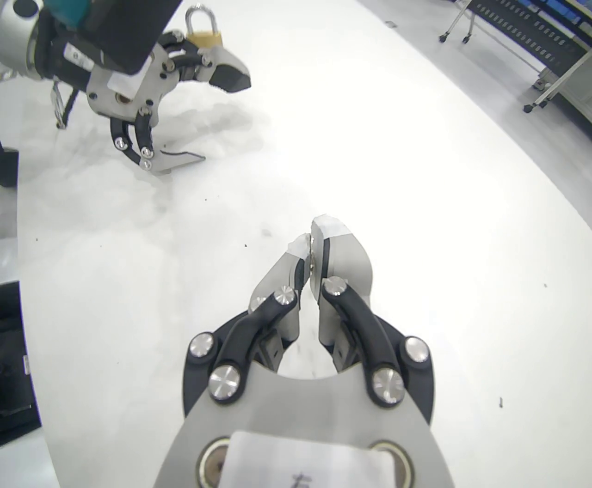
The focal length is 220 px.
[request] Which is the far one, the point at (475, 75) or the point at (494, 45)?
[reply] the point at (494, 45)
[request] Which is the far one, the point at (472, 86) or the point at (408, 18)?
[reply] the point at (408, 18)
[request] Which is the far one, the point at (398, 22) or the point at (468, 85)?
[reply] the point at (398, 22)
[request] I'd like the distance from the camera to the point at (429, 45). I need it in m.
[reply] 2.01 meters
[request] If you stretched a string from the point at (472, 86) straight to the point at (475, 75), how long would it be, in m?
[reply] 0.25 meters
